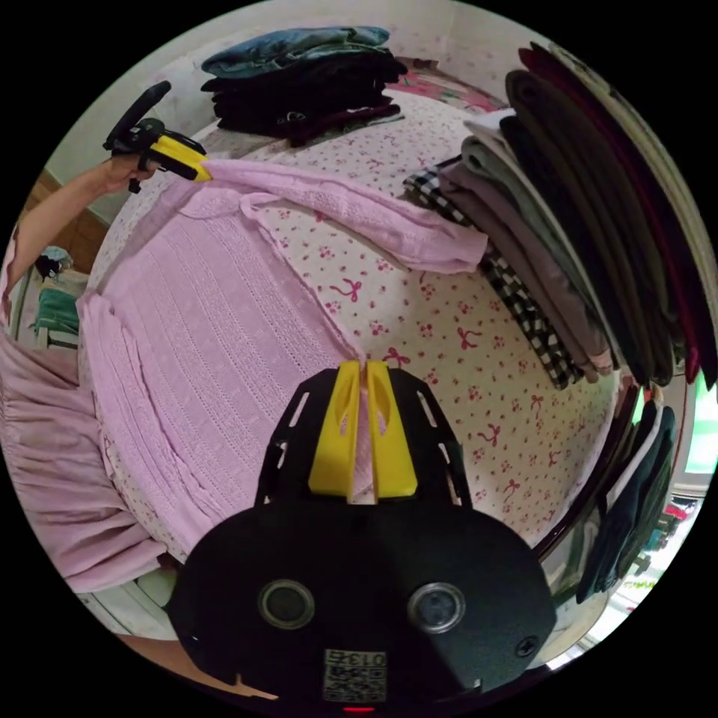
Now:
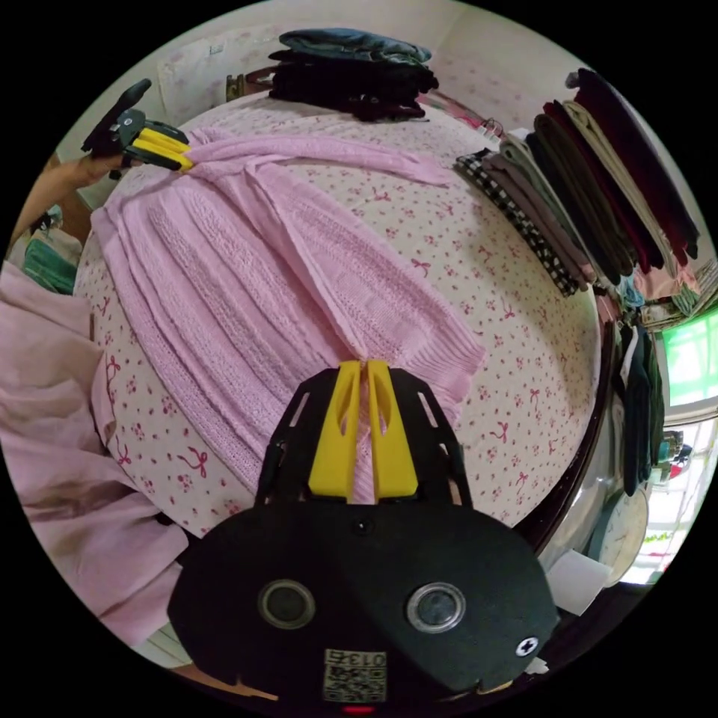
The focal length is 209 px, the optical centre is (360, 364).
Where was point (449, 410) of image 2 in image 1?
hidden
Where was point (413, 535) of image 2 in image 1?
on the gripper
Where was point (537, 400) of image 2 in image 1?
hidden
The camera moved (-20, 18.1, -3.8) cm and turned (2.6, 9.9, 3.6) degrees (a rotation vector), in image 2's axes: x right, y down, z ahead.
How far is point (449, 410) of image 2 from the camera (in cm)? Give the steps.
Same point in image 1: hidden, so can't triangulate
Depth ≈ 20.2 cm
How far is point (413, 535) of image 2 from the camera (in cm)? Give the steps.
Same point in image 1: it moves with the camera, so can't triangulate
Depth ≈ 4.2 cm
